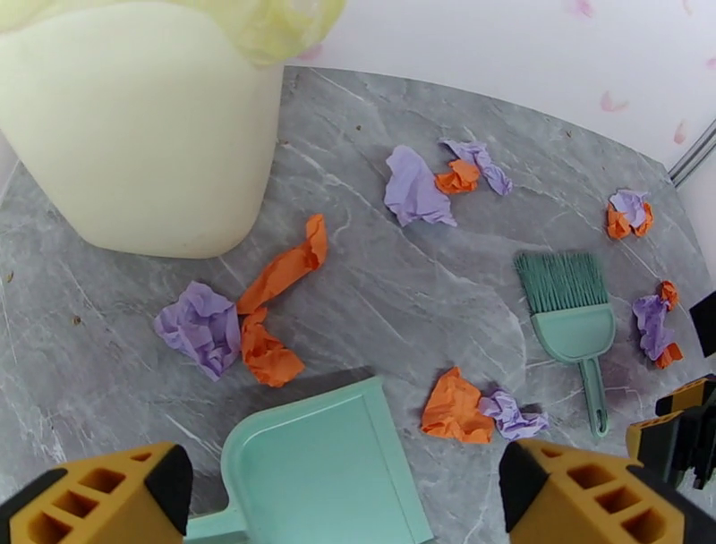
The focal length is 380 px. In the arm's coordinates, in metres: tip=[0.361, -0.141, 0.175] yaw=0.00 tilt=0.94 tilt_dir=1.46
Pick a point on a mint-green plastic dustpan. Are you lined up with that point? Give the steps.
Mint-green plastic dustpan: at (317, 472)
Where the gripper would land if it went straight down: (311, 455)
Error right in the picture ~ 0.004 m
Error up in the picture ~ -0.012 m
Picture right, in the arm's axes = (cos(yaw), sin(yaw)) = (cos(0.00), sin(0.00)) = (1.000, 0.000)
Picture up, in the arm's axes = (-sin(yaw), cos(yaw)) = (0.000, 1.000)
Move = error right * picture right + error up * picture up = 0.004 * (1.000, 0.000) + (-0.012) * (0.000, 1.000) = (0.004, -0.012) m
Target = tip + move = (0.361, -0.141) + (0.004, -0.012) = (0.365, -0.153) m
Distance to move = sqrt(0.004**2 + (-0.012)**2) = 0.013 m
Lined up (within 0.02 m)? 0.013 < 0.02, so yes
